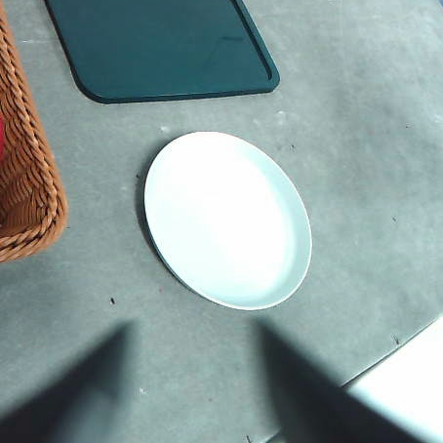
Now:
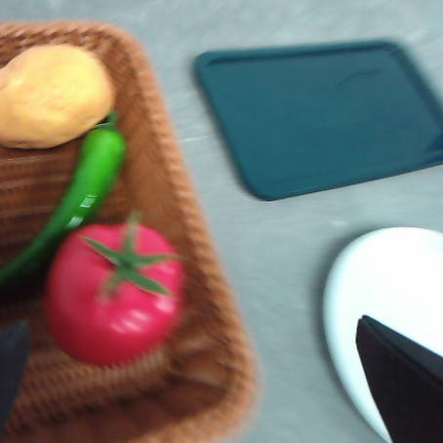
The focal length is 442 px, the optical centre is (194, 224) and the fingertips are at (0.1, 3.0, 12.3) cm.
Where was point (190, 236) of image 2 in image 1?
[18, 103]
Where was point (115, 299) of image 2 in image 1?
out of view
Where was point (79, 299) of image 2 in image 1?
out of view
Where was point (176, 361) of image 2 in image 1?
[3, 215]
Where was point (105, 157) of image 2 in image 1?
out of view
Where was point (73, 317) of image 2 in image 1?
out of view
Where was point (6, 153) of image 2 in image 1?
out of view
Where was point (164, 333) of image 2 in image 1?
out of view
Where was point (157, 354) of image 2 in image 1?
out of view
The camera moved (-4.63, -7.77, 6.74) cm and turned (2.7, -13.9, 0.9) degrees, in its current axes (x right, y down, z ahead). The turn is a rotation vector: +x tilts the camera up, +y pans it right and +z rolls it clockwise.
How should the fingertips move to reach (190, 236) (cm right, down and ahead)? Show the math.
Same point in image 1: (18, 103)
Lens distortion: small
With the camera's turn undone = (18, 103) rotated by (-2.7, 13.9, -0.9) degrees = (133, 134)
Disparity in y = 134 − 236 = -102 px
Pixels from centre = 134 − 224 = -90 px
Depth = (focal length × move down − pixels from centre × move ahead) / disparity = (442 × (-7.77) − (-90) × 6.74) / (-102) = (-3434.34 − (-606.6)) / (-102) = -2827.74 / (-102) = 27.7 cm
Right of the camera = (x − centre x) × depth / focal length = (190 − 194) × 27.7 / 442 = -0.3 cm
Down from the camera = (y − centre y) × depth / focal length = (236 − 224) × 27.7 / 442 = 0.8 cm
From the fingertips = (right, down, depth) − fingertips = (-0.3, 0.8, 27.7) − (0.1, 3.0, 12.3) = (-0.4, -2.2, 15.4) cm
If I closed now, would that point be between the fingertips? no
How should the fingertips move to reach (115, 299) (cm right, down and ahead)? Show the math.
Same point in image 1: out of view, so can't triangulate
Estimated depth ≈ 23.1 cm
Right of the camera = (x − centre x) × depth / focal length = (115 − 194) × 23.1 / 442 = -4.1 cm
Down from the camera = (y − centre y) × depth / focal length = (299 − 224) × 23.1 / 442 = 3.9 cm
From the fingertips = (right, down, depth) − fingertips = (-4.1, 3.9, 23.1) − (0.1, 3.0, 12.3) = (-4.2, 0.9, 10.8) cm
If I closed now, would that point be between the fingertips? no
